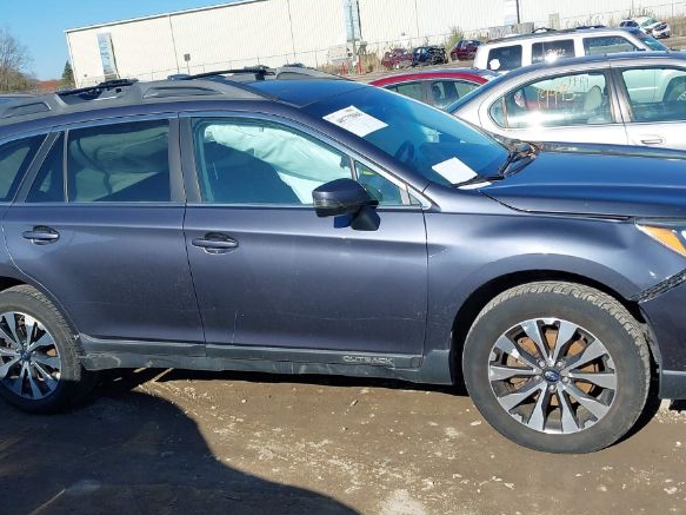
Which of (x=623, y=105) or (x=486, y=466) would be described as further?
(x=623, y=105)

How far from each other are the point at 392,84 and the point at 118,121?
662cm

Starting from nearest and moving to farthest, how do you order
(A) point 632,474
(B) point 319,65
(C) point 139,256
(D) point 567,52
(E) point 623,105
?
(A) point 632,474, (C) point 139,256, (E) point 623,105, (D) point 567,52, (B) point 319,65

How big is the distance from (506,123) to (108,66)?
7183cm

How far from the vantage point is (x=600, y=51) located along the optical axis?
14.3 meters

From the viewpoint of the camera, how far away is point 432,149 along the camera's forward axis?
419 centimetres

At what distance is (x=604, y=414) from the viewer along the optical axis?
11.6 feet

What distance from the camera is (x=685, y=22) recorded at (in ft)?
184

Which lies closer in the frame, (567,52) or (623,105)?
(623,105)

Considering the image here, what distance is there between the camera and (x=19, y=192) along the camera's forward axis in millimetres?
4570

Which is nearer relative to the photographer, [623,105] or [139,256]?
[139,256]

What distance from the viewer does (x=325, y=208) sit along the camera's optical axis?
11.8 ft

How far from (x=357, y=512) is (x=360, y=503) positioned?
6 cm

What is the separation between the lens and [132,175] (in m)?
4.36

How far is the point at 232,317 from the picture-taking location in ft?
13.4

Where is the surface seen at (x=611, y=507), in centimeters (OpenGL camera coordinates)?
(111, -104, -328)

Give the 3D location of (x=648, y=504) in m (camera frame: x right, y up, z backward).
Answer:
(1.27, -1.02, -3.27)

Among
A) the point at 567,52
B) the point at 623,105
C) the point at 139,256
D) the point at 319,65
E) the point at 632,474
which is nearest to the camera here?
the point at 632,474

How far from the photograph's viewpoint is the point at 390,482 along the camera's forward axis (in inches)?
143

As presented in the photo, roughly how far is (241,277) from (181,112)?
0.98 metres

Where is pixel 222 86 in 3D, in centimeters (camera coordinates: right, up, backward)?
(-66, 93, -428)

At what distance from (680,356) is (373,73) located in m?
53.2

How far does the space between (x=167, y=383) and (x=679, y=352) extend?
3.06 metres
